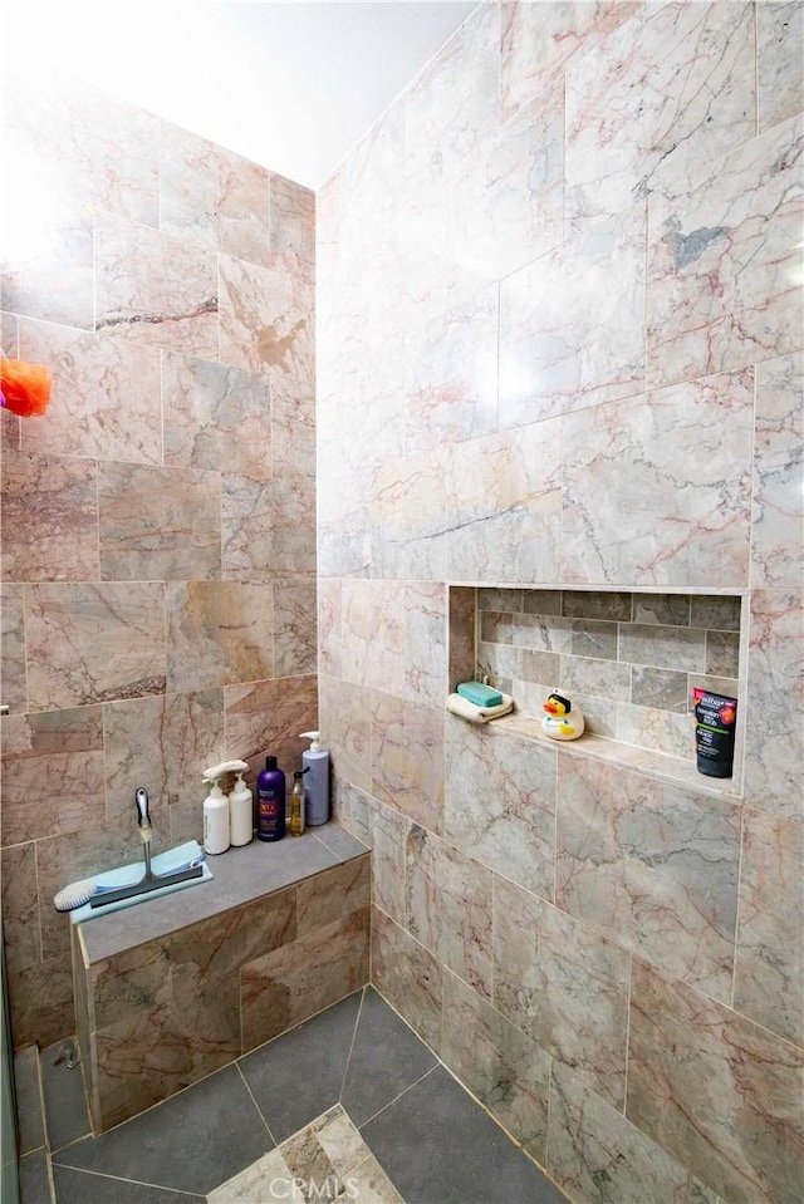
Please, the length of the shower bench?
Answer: approximately 0.74 m
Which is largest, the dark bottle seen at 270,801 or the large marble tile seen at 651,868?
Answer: the large marble tile
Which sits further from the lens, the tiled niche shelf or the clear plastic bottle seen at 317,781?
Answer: the clear plastic bottle
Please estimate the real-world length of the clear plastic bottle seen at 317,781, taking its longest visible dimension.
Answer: approximately 0.25 m
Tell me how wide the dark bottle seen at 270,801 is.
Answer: approximately 0.07 m
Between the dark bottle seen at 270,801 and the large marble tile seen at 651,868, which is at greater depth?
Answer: the dark bottle
